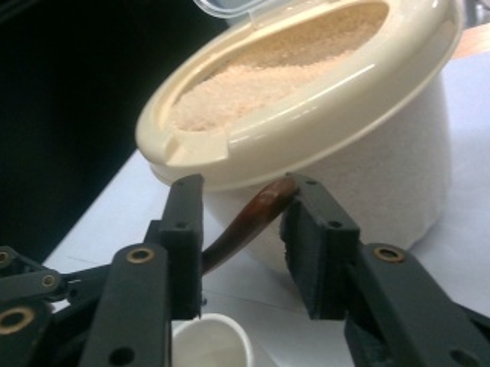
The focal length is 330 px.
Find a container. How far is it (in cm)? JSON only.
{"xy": [343, 124], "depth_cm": 13.6}
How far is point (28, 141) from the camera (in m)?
1.06
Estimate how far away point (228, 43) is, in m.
0.27
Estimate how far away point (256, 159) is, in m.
0.14
